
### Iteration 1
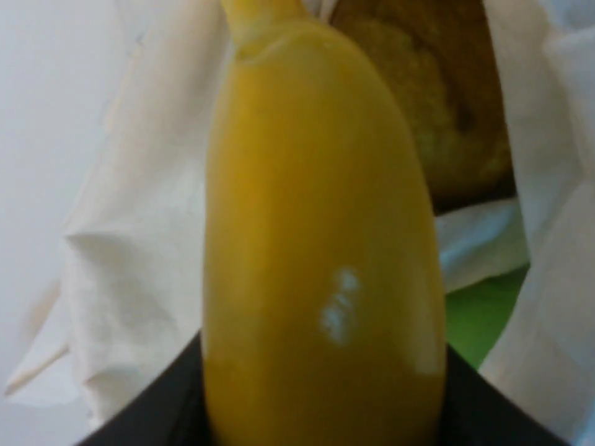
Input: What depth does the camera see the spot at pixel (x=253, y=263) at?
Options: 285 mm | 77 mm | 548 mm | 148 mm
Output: 77 mm
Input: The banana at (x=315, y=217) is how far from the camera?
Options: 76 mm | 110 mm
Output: 76 mm
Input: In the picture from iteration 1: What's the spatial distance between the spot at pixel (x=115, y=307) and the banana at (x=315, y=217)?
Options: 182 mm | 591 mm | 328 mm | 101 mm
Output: 182 mm

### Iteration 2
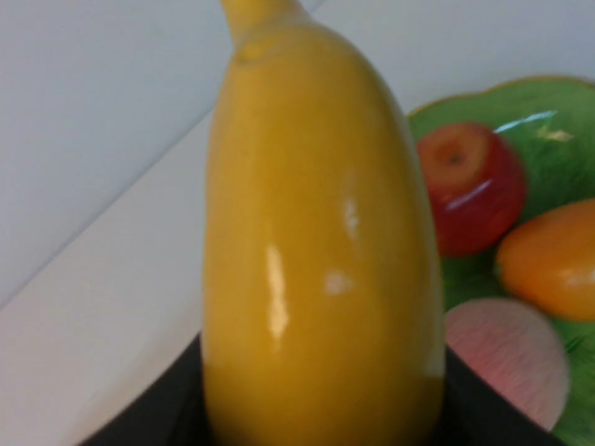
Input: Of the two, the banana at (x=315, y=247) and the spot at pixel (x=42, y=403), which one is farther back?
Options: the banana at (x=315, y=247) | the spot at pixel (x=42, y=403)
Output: the spot at pixel (x=42, y=403)
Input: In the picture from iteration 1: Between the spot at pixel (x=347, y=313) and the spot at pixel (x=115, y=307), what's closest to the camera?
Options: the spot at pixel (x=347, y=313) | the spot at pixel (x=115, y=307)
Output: the spot at pixel (x=347, y=313)
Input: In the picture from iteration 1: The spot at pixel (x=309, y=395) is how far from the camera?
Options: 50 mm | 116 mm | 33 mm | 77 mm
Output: 77 mm
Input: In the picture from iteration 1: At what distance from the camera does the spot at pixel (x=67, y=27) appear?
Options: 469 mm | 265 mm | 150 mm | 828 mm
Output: 265 mm
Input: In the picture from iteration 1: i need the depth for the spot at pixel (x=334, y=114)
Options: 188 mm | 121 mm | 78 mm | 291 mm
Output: 78 mm
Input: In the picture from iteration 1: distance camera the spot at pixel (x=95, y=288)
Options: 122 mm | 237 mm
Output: 237 mm
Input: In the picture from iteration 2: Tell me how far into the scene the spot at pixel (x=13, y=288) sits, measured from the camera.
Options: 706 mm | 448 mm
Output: 448 mm
